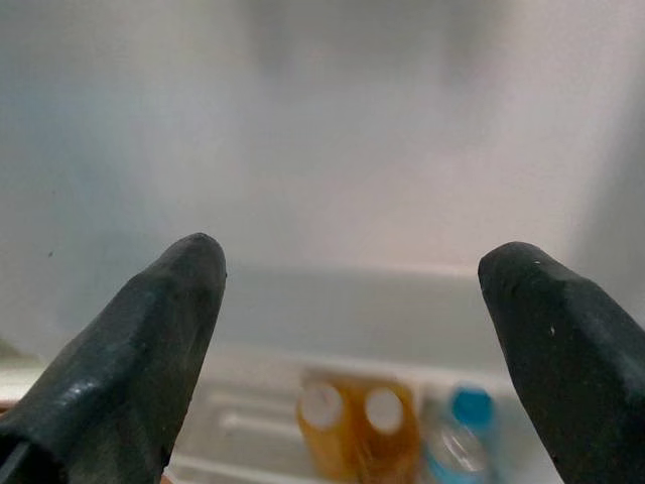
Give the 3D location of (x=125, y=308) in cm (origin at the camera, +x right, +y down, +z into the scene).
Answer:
(-3.2, 1.1, 6.6)

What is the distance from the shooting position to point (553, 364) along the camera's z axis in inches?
2.85

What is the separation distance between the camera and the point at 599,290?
7.0 cm

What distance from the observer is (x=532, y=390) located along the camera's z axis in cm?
7.8

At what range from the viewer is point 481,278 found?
0.10 meters

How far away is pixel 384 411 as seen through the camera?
1.034ft

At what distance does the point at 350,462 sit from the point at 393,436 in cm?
6.5

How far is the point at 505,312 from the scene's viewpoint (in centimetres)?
8.9

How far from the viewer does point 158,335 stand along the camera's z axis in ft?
0.21

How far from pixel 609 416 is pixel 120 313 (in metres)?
0.08

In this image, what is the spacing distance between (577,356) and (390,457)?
308mm

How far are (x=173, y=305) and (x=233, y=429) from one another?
1.412 ft

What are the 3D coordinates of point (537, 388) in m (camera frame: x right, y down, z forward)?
(0.040, 0.028, 0.076)

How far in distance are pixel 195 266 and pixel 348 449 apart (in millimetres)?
329

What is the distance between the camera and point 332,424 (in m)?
0.35

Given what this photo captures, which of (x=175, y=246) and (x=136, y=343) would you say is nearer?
(x=136, y=343)

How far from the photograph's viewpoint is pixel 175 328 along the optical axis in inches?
2.77

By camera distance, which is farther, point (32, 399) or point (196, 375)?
point (196, 375)

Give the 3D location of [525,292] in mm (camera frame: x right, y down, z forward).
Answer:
(40, 11, 81)

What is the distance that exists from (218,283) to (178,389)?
27 mm
